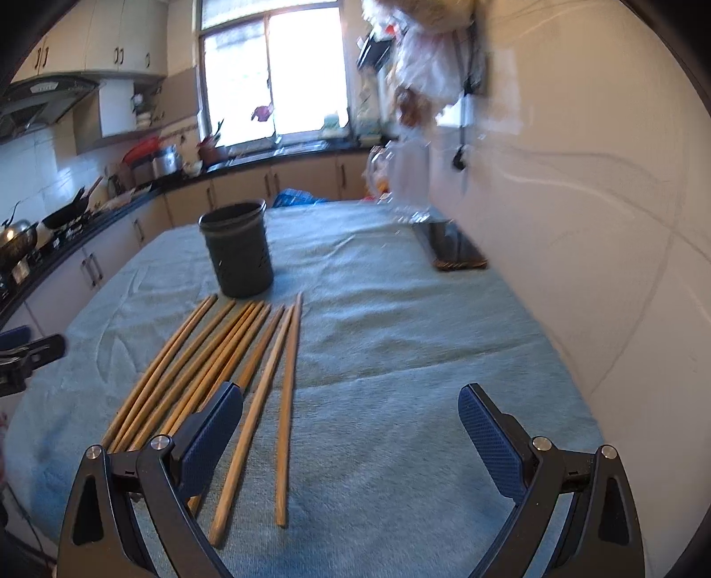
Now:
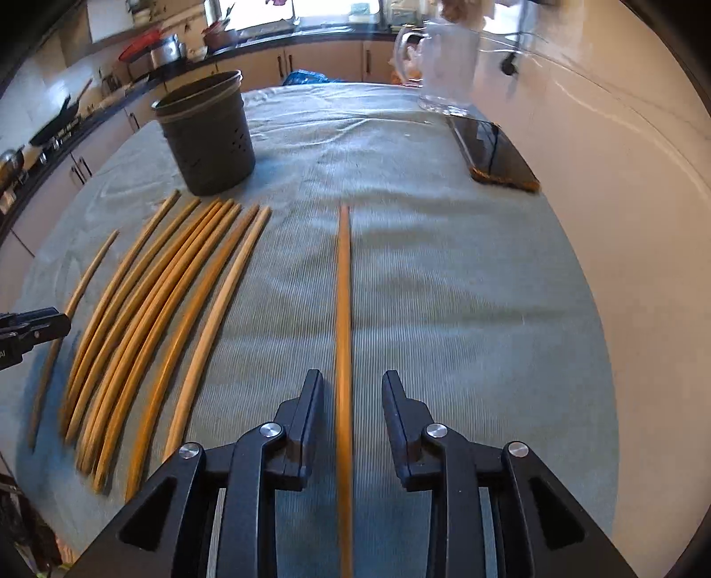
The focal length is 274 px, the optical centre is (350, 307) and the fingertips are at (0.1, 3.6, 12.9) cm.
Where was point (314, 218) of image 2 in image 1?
[326, 312]
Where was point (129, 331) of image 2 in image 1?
[191, 389]
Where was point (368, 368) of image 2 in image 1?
[376, 397]
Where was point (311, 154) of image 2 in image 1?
[315, 268]
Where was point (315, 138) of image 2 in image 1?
[316, 255]
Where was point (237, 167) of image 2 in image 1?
[262, 278]
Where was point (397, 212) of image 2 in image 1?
[383, 302]
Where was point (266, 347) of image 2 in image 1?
[305, 393]
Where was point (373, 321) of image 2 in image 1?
[377, 369]
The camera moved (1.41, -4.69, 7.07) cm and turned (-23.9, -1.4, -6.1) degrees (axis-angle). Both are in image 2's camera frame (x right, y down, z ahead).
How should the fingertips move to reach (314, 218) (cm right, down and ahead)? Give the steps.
Same point in image 1: (326, 312)
Lens distortion: too large to triangulate
Depth ~ 18.8 cm
Right of the camera ~ -2.6 cm
Down from the camera ~ -6.4 cm
Offset = (right, down, depth) - fingertips = (-2.6, -6.4, 18.8) - (0.1, 3.6, 12.9) = (-2.7, -10.0, 5.9) cm
Would closing now pinch that exact spot? no
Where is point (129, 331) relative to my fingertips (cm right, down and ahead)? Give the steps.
Same point in image 1: (191, 389)
Lens distortion: too large to triangulate
Depth ~ 13.7 cm
Right of the camera ~ -14.7 cm
Down from the camera ~ 1.6 cm
Offset = (right, down, depth) - fingertips = (-14.7, 1.6, 13.7) - (0.1, 3.6, 12.9) = (-14.8, -2.0, 0.8) cm
Would closing now pinch that exact spot? no
